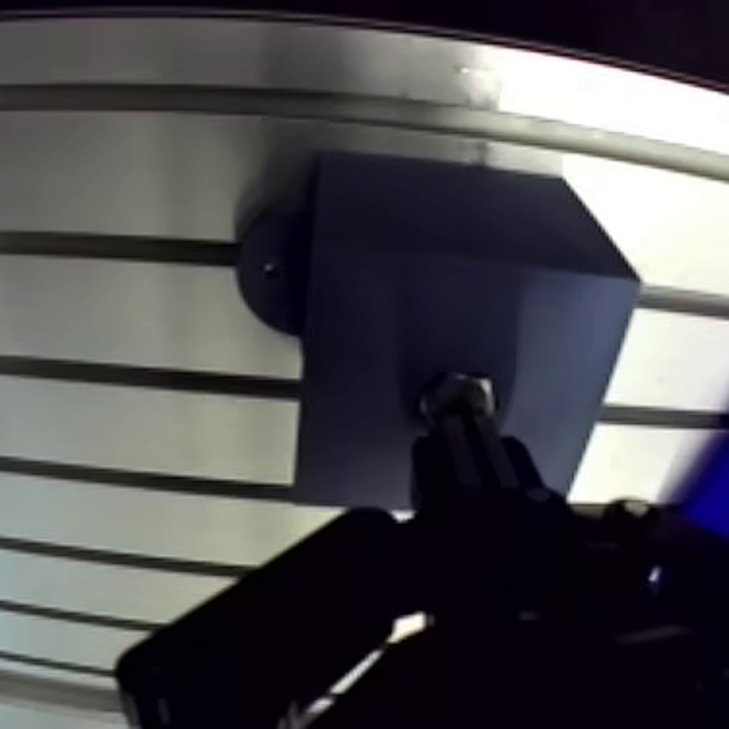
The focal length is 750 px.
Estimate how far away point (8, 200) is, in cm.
21.8
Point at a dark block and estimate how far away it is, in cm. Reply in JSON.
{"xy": [475, 282], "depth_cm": 15.7}
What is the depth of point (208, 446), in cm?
27.4
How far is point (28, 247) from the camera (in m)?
0.23
